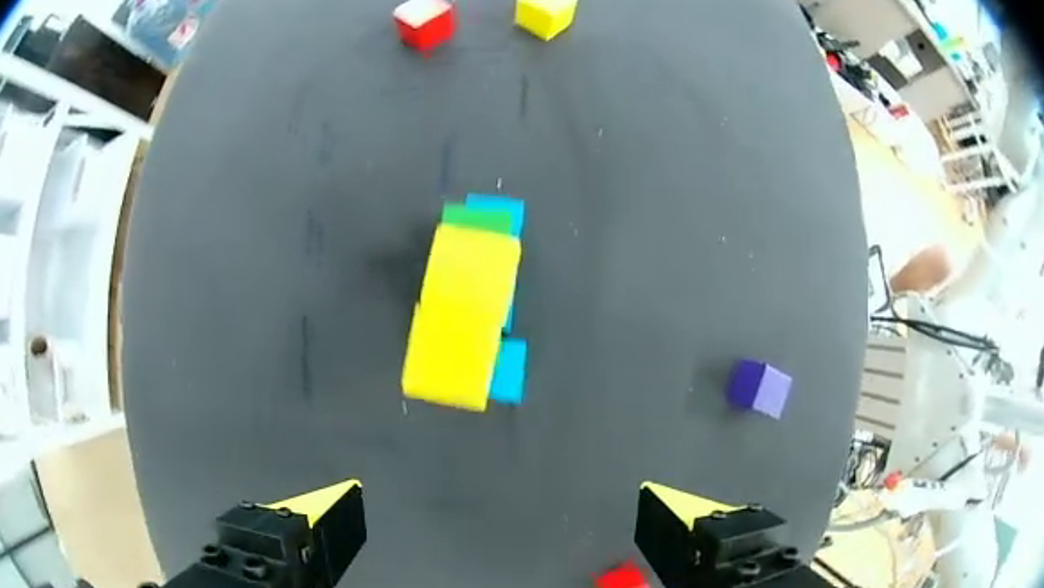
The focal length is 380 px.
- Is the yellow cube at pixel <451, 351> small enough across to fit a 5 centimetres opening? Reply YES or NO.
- YES
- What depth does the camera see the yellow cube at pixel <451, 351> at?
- 13.0 centimetres
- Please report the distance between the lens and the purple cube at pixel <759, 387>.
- 19.4 centimetres
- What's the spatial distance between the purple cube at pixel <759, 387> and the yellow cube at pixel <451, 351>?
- 19.0 centimetres
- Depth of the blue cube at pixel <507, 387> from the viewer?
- 19.1 centimetres
